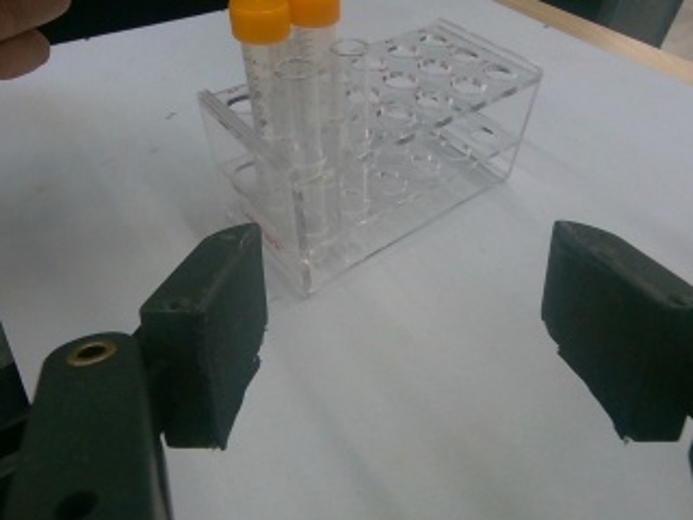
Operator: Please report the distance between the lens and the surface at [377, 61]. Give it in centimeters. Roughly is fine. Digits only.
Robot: 25
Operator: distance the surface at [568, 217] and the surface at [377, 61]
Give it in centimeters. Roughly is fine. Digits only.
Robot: 14
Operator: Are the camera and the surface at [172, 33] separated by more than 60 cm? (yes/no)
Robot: no
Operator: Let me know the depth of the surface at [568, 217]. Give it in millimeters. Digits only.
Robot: 269
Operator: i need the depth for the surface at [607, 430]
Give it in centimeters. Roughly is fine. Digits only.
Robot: 18
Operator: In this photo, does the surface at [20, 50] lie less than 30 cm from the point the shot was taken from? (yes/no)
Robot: yes
